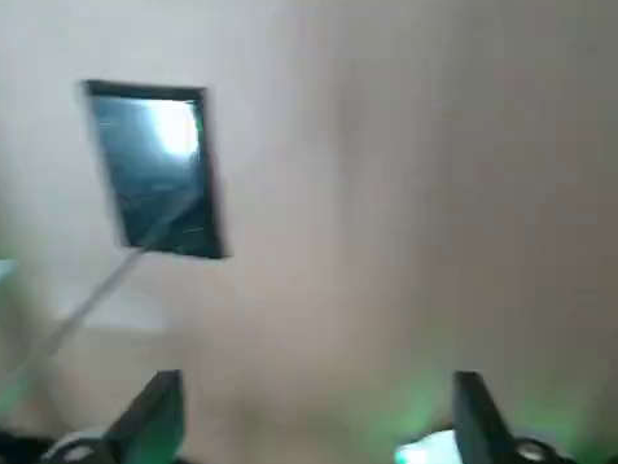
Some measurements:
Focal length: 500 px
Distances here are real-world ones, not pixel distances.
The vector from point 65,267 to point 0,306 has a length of 16.3 cm.
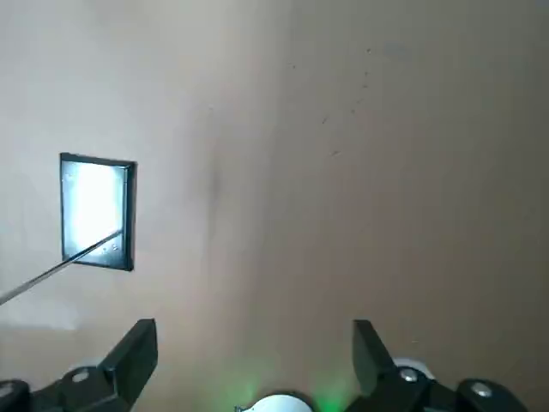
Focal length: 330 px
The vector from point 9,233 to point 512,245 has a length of 93.6 cm.
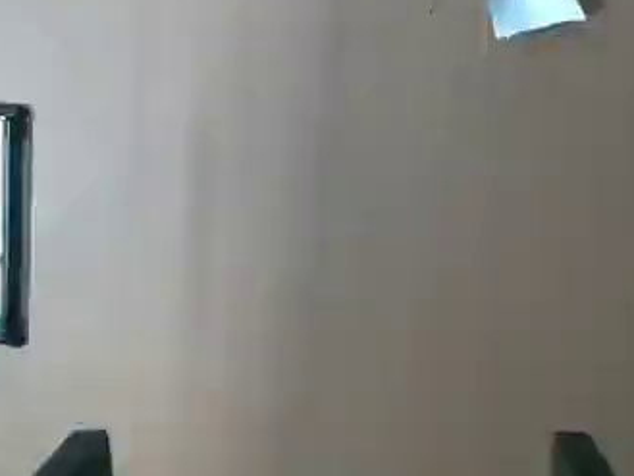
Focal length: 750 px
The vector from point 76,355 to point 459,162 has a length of 37.0 cm.
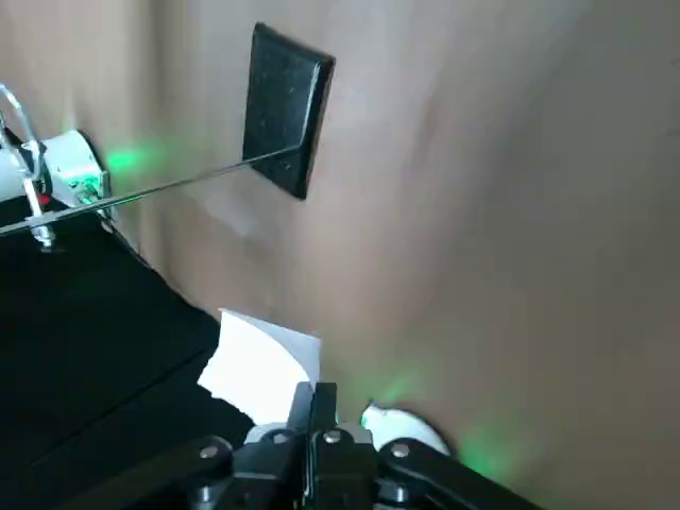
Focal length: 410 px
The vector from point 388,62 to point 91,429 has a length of 85.5 cm.
